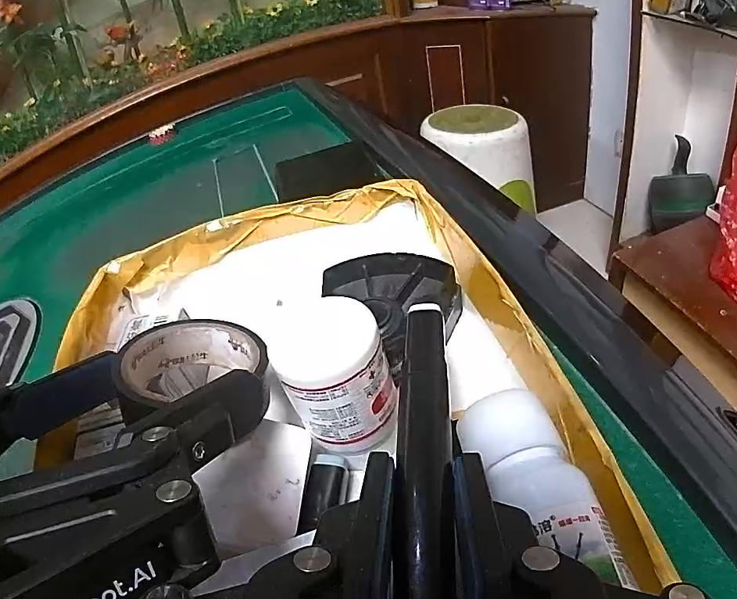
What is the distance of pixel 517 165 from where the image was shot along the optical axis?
3.579 feet

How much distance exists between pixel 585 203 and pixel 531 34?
2.186 ft

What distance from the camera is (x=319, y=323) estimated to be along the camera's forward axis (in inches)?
5.63

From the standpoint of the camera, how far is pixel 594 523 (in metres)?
0.096

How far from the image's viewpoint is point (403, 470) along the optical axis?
115mm

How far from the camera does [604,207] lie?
60.19 inches

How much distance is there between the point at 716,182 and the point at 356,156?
3.579 feet

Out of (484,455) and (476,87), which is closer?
(484,455)

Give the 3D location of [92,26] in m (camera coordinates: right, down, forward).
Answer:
(-0.754, -0.750, 0.986)

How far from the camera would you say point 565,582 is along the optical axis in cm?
6.4

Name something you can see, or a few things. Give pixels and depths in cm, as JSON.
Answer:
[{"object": "long black bar", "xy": [419, 515], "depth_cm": 10.4}]

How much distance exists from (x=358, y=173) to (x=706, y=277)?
759mm

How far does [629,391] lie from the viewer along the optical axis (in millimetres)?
168

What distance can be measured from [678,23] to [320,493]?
1.229 metres

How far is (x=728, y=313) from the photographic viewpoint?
0.678 m

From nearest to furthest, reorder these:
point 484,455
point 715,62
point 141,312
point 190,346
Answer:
point 484,455, point 190,346, point 141,312, point 715,62

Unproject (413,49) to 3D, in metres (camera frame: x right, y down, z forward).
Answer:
(0.109, -0.716, 1.241)

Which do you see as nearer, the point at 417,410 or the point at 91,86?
the point at 417,410
